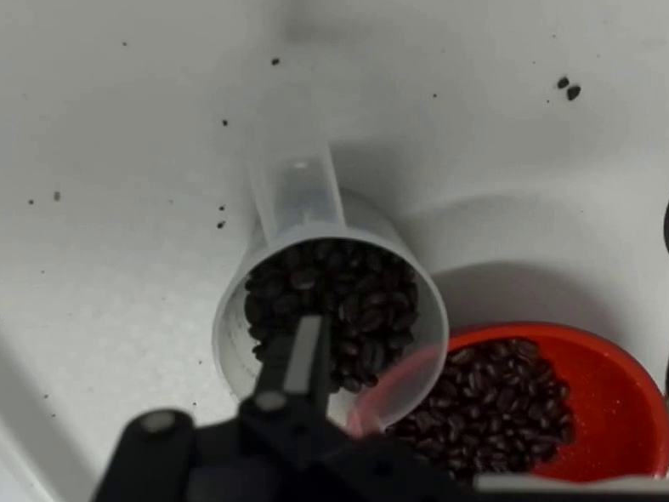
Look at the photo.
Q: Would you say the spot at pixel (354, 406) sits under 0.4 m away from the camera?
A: Yes
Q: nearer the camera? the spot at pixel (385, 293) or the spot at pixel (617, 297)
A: The spot at pixel (385, 293) is nearer.
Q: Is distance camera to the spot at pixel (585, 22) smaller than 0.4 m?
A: Yes
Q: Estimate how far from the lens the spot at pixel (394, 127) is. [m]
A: The spot at pixel (394, 127) sits about 0.278 m away.
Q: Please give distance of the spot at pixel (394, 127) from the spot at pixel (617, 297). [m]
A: Around 0.147 m, point to point.
